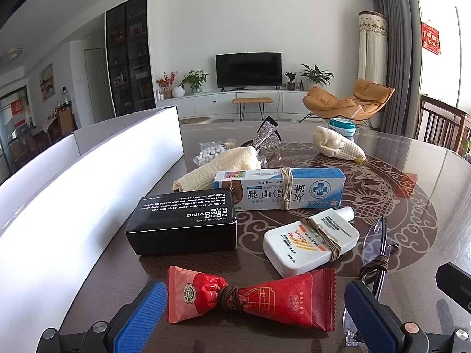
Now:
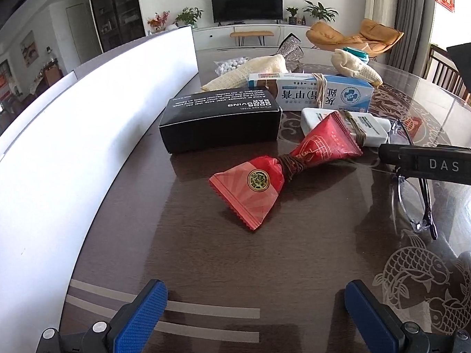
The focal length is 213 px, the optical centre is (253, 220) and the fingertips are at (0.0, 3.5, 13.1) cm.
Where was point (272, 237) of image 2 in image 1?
out of view
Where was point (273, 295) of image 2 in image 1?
out of view
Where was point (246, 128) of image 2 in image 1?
[204, 239]
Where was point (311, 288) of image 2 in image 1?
out of view
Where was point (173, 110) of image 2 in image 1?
[140, 215]
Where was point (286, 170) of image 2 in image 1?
[220, 301]
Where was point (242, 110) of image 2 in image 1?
[198, 222]
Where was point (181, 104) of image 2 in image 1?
[148, 207]
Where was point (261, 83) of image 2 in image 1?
[226, 185]
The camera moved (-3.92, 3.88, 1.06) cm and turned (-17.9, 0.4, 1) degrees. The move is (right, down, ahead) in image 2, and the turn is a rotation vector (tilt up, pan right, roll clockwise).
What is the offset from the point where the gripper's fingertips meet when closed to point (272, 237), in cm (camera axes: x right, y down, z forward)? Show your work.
Match in image 1: out of view, so can't triangulate
Depth by eye ≈ 13.5 cm
Right of the camera = (x - centre x) × depth / focal length = (272 - 253) × 13.5 / 213 = 1.2 cm
Down from the camera = (y - centre y) × depth / focal length = (237 - 220) × 13.5 / 213 = 1.1 cm
From the fingertips = (right, down, depth) - fingertips = (1.2, 1.1, 13.5) - (0.0, 3.5, 13.1) = (1.2, -2.4, 0.4) cm
Between the fingers? no
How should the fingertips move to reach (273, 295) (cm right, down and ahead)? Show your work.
Match in image 1: out of view, so can't triangulate
Depth by eye ≈ 11.5 cm
Right of the camera ≈ 1.1 cm
Down from the camera ≈ 4.2 cm
From the fingertips = (right, down, depth) - fingertips = (1.1, 4.2, 11.5) - (0.0, 3.5, 13.1) = (1.1, 0.7, -1.6) cm
Between the fingers? yes
